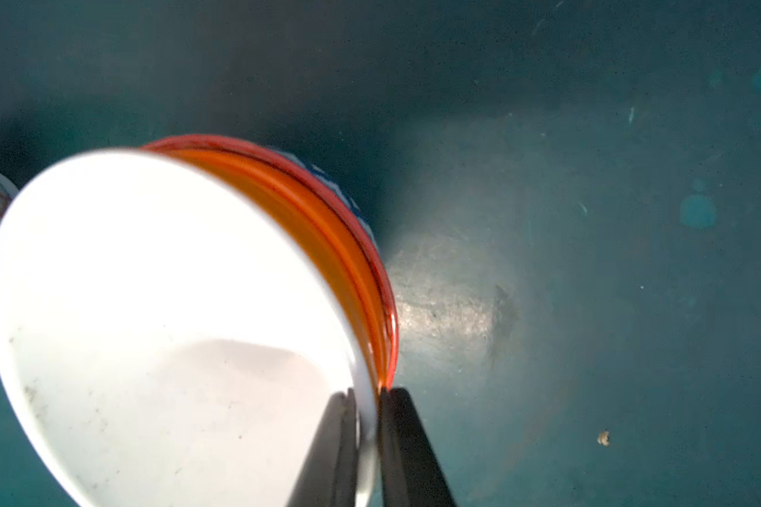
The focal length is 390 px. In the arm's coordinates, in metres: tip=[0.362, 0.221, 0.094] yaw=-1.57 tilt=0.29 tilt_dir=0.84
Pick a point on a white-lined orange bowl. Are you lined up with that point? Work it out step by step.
White-lined orange bowl: at (166, 290)
Where the gripper would land: (376, 427)
Gap right in the picture ≈ -0.074 m
Gap up in the picture ≈ 0.015 m
Picture right, in the arm's axes = (cos(yaw), sin(yaw)) = (cos(-1.57), sin(-1.57)) = (0.001, -1.000)
Picture up, in the arm's axes = (-sin(yaw), cos(yaw)) = (1.000, 0.001)
Move = gap right × picture right + gap up × picture up = -0.074 × (0.001, -1.000) + 0.015 × (1.000, 0.001) = (0.015, 0.074) m
New position = tip + move = (0.362, 0.221) + (0.015, 0.074) = (0.377, 0.295) m
Distance to move = √(0.015² + 0.074²) = 0.076 m
Lined up (within 0.02 m)? 0.076 ≥ 0.02, so no
